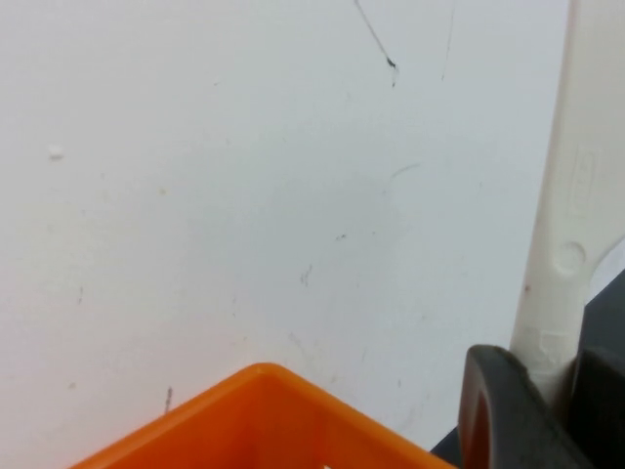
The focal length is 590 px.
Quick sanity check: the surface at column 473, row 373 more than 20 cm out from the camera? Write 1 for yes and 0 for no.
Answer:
0
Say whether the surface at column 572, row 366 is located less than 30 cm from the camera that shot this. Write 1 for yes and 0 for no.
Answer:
1
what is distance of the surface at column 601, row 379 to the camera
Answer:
10.1 cm.
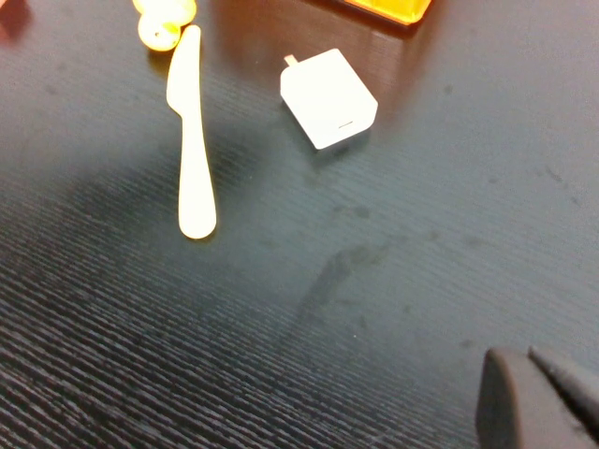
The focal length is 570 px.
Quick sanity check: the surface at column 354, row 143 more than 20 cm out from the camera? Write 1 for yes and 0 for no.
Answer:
1
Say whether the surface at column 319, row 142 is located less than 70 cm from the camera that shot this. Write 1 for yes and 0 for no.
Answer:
1
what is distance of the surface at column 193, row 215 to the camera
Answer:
35.9 cm.
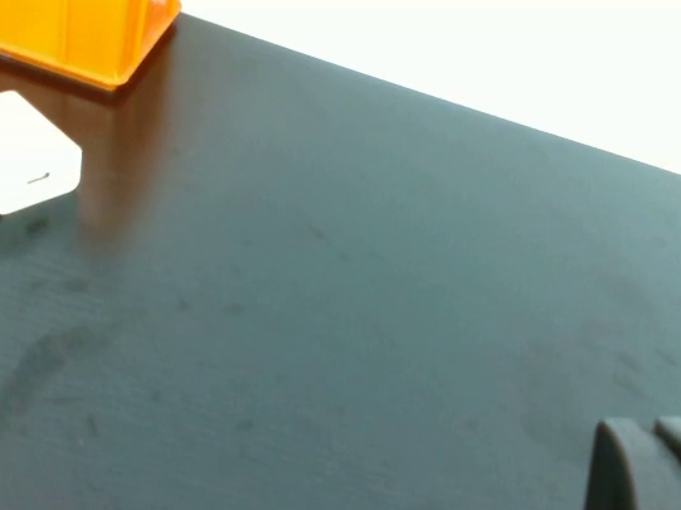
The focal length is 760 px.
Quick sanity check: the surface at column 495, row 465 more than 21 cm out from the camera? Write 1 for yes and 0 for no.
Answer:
1
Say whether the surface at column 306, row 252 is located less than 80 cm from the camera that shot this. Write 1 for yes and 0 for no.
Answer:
1
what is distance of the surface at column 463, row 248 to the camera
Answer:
45.4 cm.
